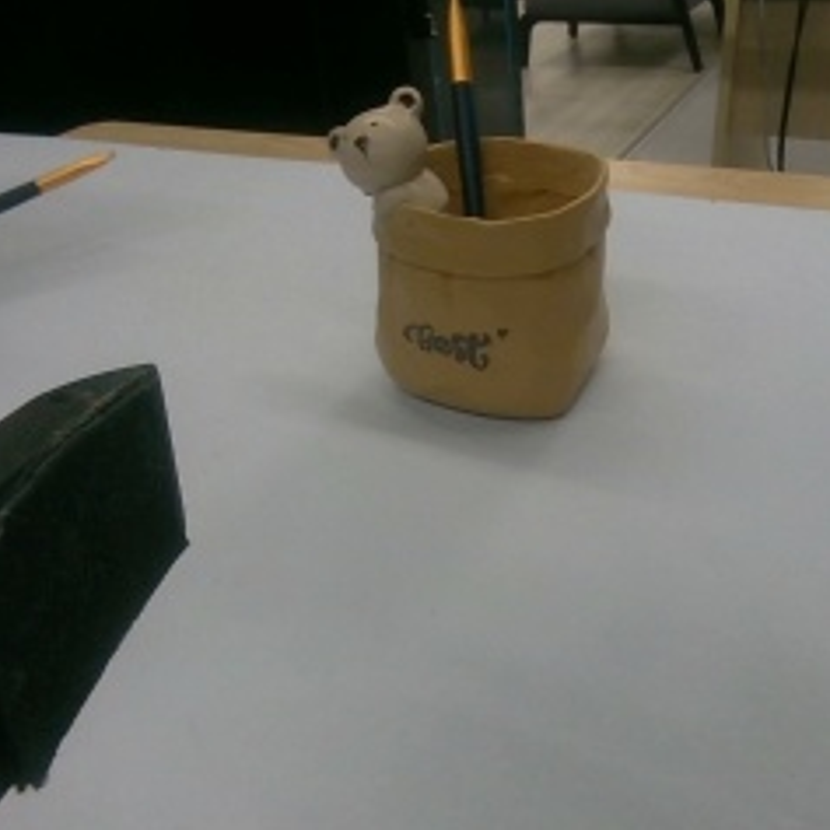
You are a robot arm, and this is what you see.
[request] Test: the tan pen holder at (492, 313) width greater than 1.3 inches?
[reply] Yes
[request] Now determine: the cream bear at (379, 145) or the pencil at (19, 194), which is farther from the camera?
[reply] pencil
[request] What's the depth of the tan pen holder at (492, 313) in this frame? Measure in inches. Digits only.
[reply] 9.5
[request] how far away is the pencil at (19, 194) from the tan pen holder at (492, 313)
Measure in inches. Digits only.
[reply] 11.7
